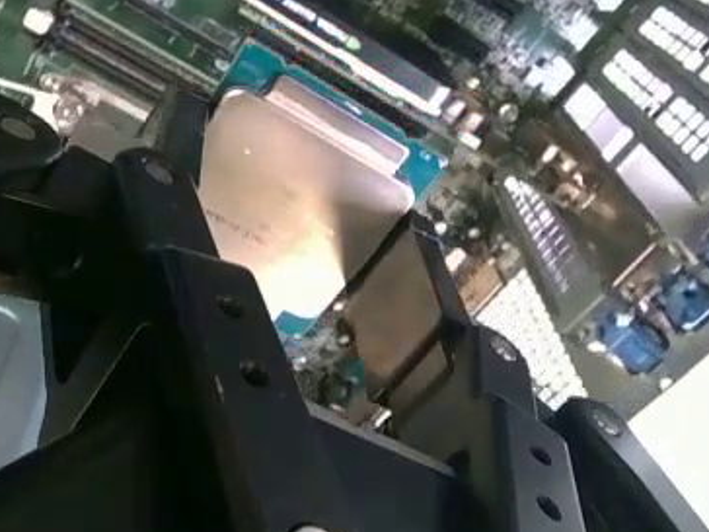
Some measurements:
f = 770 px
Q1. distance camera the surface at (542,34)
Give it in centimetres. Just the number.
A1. 32.6

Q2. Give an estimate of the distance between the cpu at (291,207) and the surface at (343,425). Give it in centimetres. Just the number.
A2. 5.9

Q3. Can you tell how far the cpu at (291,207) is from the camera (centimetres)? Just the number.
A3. 14.2

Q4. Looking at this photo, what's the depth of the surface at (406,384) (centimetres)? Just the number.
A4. 13.1

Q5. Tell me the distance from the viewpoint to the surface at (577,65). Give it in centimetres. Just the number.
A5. 33.6

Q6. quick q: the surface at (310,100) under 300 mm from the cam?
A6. Yep.

